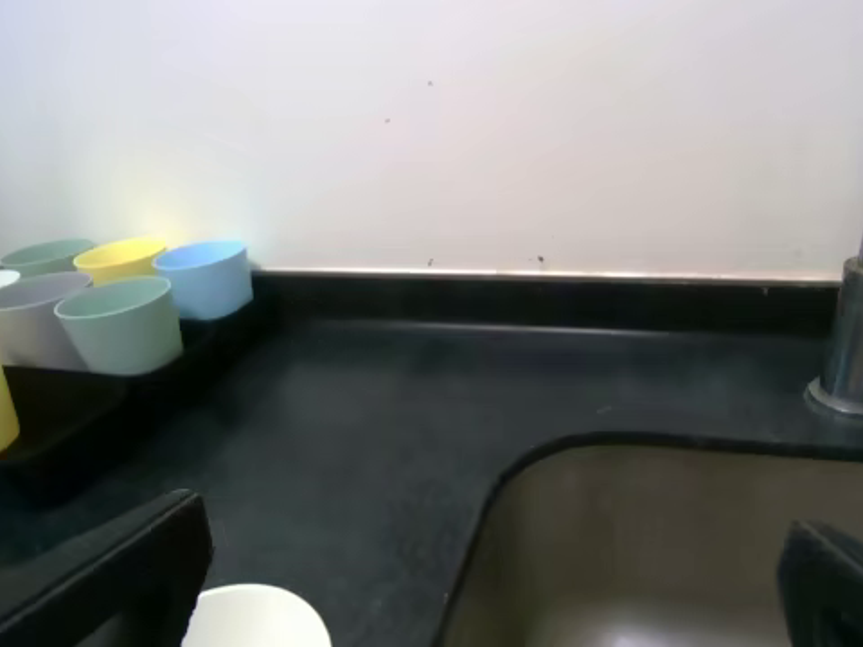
(1) Q: lateral offset of the mint cup near (x=119, y=317) from the end effector's fingertips.
Solution: I'd say 10.3 inches to the left.
(2) The faucet near (x=849, y=387) sideways from the fingers: how far?
Solution: For the faucet near (x=849, y=387): 8.7 inches to the right.
(3) What's the approach distance from the fingertips to the mint cup near (x=119, y=317)?
Solution: Roughly 11.2 inches.
(4) Please estimate how far the faucet near (x=849, y=387) lies ahead of the gripper tips along its pointing axis.
Solution: Looks like 9.6 inches.
